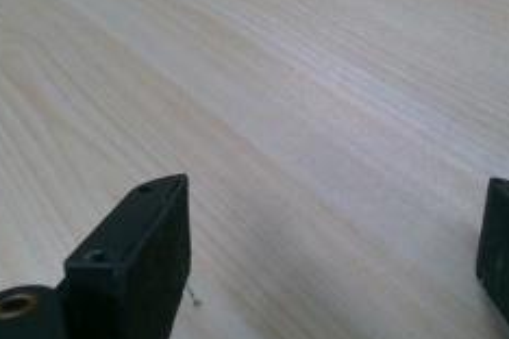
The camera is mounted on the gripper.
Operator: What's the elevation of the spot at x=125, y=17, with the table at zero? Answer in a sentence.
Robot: It's 0 millimeters up.
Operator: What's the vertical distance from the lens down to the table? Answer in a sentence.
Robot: It's 113 millimeters up.
